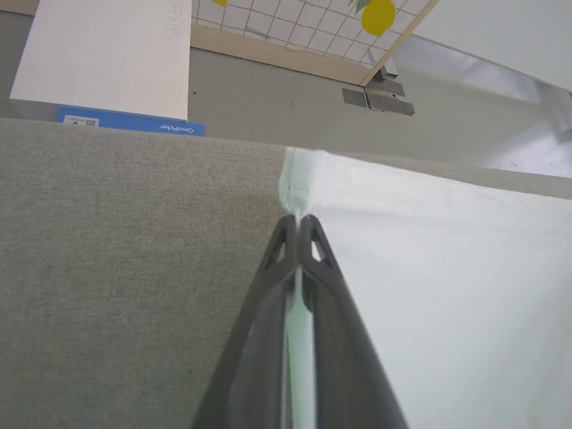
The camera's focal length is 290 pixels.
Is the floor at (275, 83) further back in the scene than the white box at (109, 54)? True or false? True.
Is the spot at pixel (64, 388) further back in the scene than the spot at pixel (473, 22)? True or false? False.
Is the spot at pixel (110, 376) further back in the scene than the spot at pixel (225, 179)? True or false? False.
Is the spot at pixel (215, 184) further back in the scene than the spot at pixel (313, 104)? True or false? False.
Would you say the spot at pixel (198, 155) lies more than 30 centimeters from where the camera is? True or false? False.
